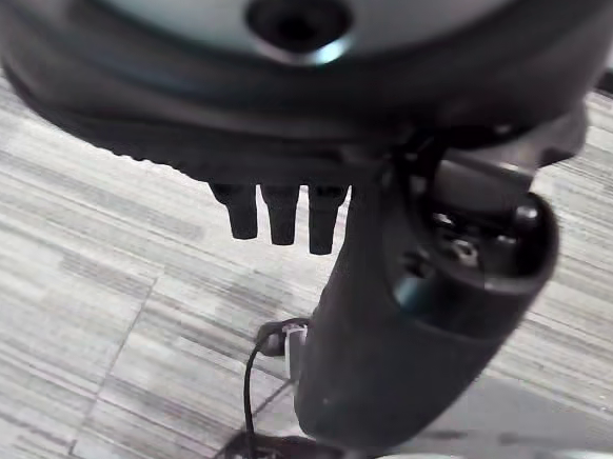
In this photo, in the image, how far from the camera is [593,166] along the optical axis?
74.2 cm

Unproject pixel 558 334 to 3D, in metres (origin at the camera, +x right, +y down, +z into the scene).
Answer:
(0.529, 0.220, 0.643)

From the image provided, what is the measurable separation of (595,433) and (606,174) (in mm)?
577

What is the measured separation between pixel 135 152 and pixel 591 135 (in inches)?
40.85

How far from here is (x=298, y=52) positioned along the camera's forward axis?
0.157 ft

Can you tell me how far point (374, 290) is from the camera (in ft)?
0.22

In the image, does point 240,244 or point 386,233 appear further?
point 240,244

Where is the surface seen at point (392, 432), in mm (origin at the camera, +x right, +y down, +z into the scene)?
(26, 62, 95)

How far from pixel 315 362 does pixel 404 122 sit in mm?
74

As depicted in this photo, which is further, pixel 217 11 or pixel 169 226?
pixel 169 226

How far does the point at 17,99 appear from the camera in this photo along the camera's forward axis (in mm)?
699

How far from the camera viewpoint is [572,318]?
652 millimetres

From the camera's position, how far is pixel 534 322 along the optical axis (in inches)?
25.46

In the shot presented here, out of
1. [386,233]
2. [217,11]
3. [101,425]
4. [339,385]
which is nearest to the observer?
[217,11]

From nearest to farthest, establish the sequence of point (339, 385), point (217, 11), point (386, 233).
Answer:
1. point (217, 11)
2. point (386, 233)
3. point (339, 385)

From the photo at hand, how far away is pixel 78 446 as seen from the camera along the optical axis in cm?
54.9

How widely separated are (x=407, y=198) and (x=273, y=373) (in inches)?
24.42

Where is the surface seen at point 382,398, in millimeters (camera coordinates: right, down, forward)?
(20, 45, 82)

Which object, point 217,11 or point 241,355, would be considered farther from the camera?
point 241,355

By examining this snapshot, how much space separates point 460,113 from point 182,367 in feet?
2.18

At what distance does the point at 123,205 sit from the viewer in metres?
0.65

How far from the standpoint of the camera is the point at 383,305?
65mm

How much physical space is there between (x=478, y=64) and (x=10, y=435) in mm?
832
